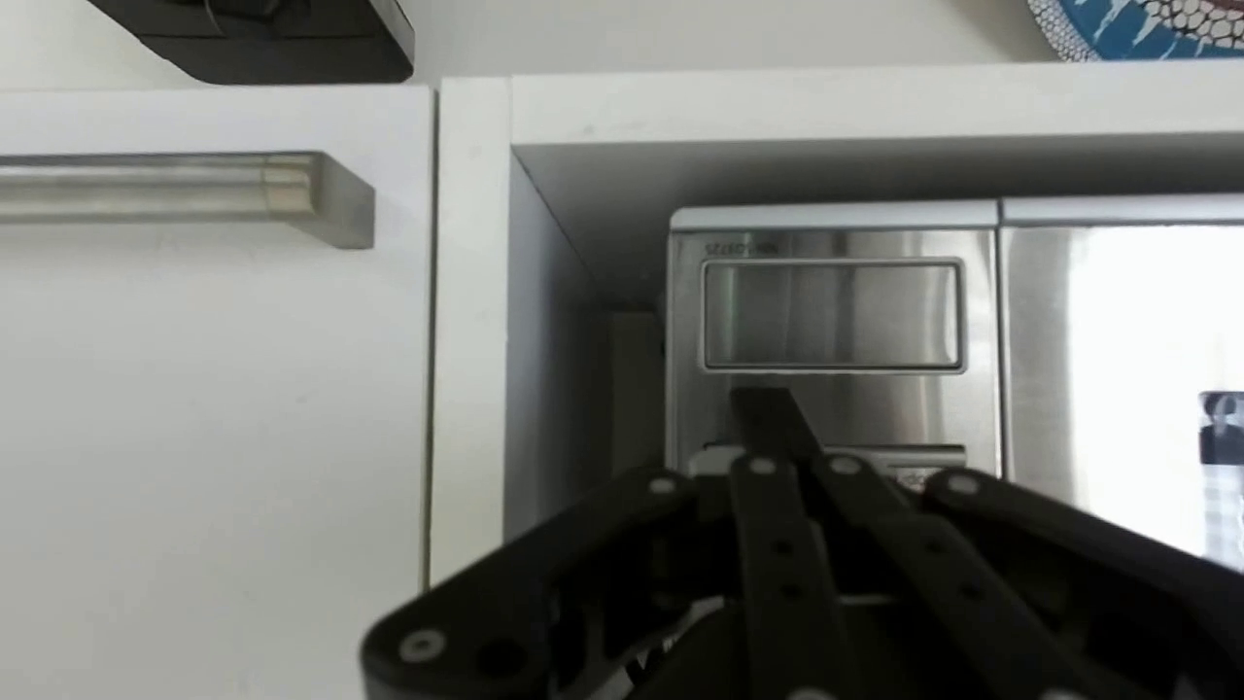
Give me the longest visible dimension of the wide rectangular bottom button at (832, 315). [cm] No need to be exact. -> 7 centimeters
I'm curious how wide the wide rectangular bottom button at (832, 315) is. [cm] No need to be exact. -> 3 centimeters
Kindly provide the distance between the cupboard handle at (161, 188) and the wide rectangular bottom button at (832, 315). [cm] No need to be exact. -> 16 centimeters
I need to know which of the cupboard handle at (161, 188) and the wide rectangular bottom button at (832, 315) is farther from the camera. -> The wide rectangular bottom button
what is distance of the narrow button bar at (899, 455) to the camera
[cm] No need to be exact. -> 19 centimeters
